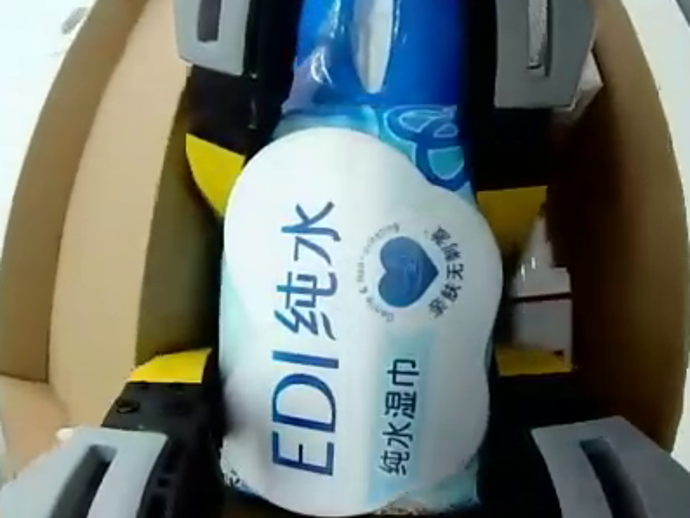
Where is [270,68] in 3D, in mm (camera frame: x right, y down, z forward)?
(-20, -49, 85)

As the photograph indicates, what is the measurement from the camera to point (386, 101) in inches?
4.92

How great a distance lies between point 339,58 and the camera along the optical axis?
0.128 meters

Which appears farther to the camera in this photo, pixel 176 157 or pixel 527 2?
pixel 176 157

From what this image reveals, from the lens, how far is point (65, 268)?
0.167 metres

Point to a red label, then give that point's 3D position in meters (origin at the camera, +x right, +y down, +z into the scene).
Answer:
[543,289], at (0.078, 0.015, 0.132)

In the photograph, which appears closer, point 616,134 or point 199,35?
point 199,35

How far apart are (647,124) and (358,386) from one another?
120mm

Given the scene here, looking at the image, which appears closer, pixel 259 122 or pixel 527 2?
pixel 527 2

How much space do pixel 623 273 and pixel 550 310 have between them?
34 mm

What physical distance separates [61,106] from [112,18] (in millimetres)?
82

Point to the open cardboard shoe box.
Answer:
[99,219]

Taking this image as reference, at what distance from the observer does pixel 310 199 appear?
0.315ft

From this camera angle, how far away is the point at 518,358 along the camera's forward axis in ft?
0.307

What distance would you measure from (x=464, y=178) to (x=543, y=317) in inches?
2.90

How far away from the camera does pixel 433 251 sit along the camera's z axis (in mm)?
89

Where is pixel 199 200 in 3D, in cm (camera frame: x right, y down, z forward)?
(-4.8, -1.8, 11.3)

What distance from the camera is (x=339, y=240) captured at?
0.305 feet

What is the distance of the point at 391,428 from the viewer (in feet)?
0.283
